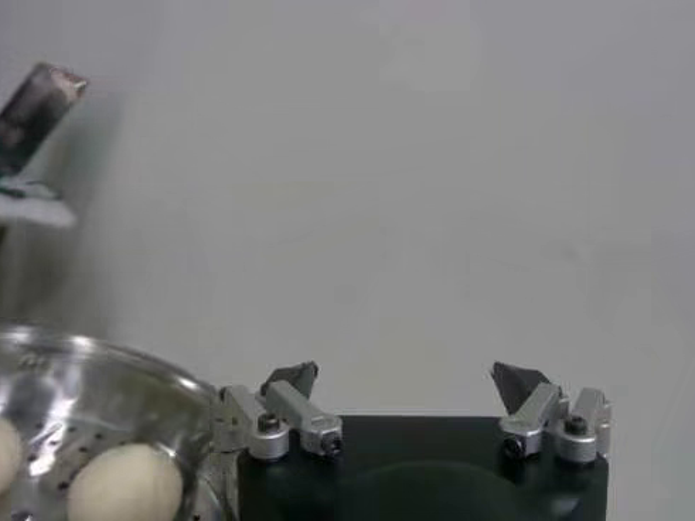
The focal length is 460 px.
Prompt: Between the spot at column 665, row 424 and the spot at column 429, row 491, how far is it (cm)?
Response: About 31.6 cm

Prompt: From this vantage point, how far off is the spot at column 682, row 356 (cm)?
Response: About 33.9 cm

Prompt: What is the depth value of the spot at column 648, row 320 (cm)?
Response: About 36.0 cm

